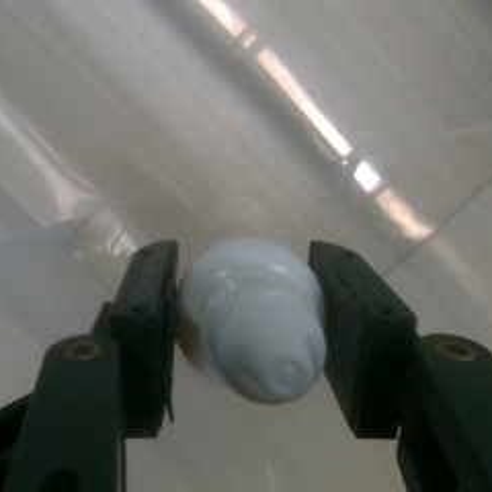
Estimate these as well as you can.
Test: the small white bottle near (251, 292) width greater than 1 cm? -> Yep.
Can you tell how far the small white bottle near (251, 292) is from the camera, in cm? -> 7.9 cm from the camera.
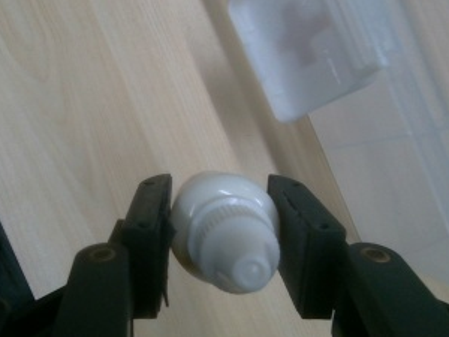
Can you tell how far the small white bottle near (225, 217) is from the camera, in cm? -> 7.8 cm from the camera.
